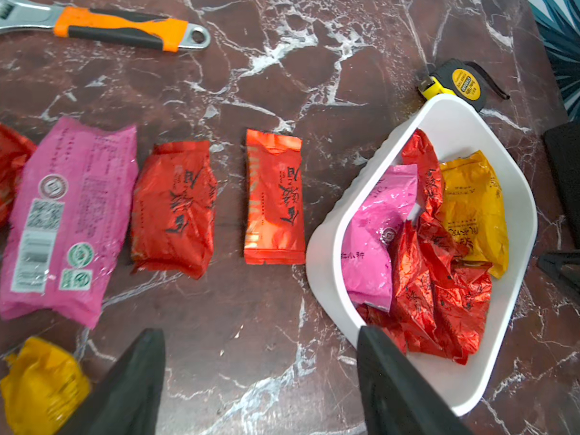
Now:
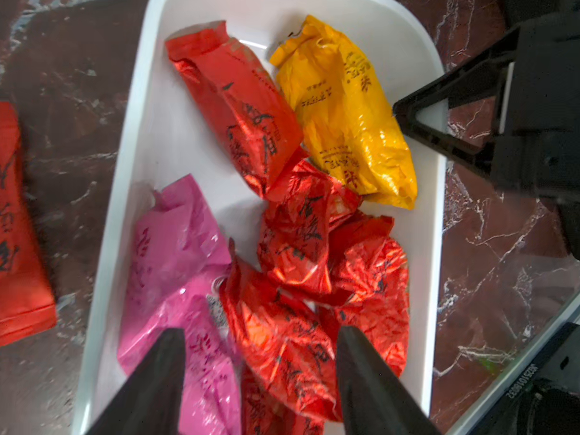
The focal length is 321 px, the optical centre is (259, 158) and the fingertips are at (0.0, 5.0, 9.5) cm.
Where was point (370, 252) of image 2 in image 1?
[471, 275]
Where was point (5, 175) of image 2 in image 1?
[296, 174]
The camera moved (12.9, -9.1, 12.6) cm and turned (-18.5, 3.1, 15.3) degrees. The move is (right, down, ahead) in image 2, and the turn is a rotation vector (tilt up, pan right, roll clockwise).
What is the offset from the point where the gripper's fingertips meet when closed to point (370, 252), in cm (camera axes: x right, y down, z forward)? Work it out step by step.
In image 1: (471, 275)
Lens distortion: small
Without the rotation = (471, 275) rotated by (18.5, -3.1, -15.3) degrees = (449, 113)
Shift in y = 113 − 252 = -139 px
Pixels from centre = 113 − 158 = -45 px
Depth = (focal length × move down − pixels from centre × move ahead) ÷ shift = (321 × (-9.1) − (-45) × 12.6) ÷ (-139) = (-2921.1 − (-567)) ÷ (-139) = -2354.1 ÷ (-139) = 16.9 cm
Right of the camera ≈ 5.9 cm
Down from the camera ≈ 4.6 cm
Offset = (right, down, depth) − fingertips = (5.9, 4.6, 16.9) − (0.0, 5.0, 9.5) = (5.9, -0.4, 7.4) cm
If I closed now, would that point be between the fingertips? no
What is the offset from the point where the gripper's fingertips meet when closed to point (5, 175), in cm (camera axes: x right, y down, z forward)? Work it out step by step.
In image 1: (296, 174)
Lens distortion: small
Without the rotation = (296, 174) rotated by (18.5, -3.1, -15.3) degrees = (269, 61)
Shift in x = 269 − 5 = 264 px
Pixels from centre = 269 − 259 = 10 px
Depth = (focal length × move right − pixels from centre × move ahead) ÷ shift = (321 × 12.9 − 10 × 12.6) ÷ 264 = (4140.9 − 126) ÷ 264 = 4014.9 ÷ 264 = 15.2 cm
Right of the camera = (x − centre x) × depth ÷ focal length = (5 − 259) × 15.2 ÷ 321 = -12.0 cm
Down from the camera = (y − centre y) × depth ÷ focal length = (175 − 158) × 15.2 ÷ 321 = 0.8 cm
Offset = (right, down, depth) − fingertips = (-12.0, 0.8, 15.2) − (0.0, 5.0, 9.5) = (-12.0, -4.2, 5.7) cm
If I closed now, would that point be between the fingertips? no
